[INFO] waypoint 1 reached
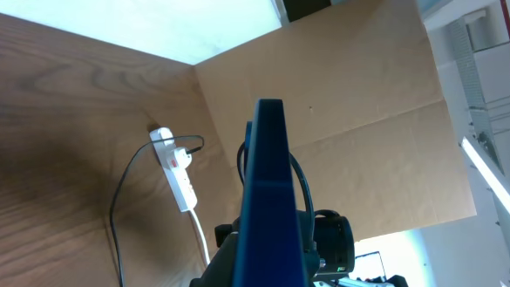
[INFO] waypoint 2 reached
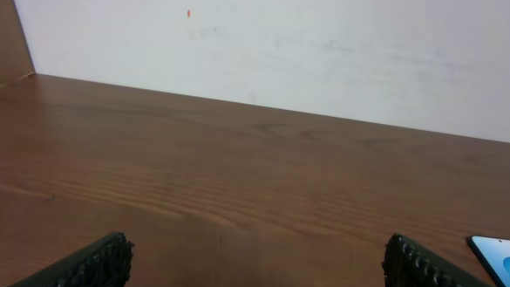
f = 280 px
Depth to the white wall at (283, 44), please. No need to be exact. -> Looks like 55 cm.
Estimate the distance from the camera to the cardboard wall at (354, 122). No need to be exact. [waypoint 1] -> Depth: 97 cm.
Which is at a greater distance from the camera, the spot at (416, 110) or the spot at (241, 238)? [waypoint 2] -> My answer is the spot at (416, 110).
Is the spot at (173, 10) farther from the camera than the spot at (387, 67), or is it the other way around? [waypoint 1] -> The spot at (387, 67) is the more distant one.
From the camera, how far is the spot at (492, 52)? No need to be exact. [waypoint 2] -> The camera is 52 cm from the spot at (492, 52).
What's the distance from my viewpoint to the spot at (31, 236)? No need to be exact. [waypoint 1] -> The camera is 35 cm from the spot at (31, 236).
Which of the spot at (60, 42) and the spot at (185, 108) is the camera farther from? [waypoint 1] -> Farther: the spot at (185, 108)
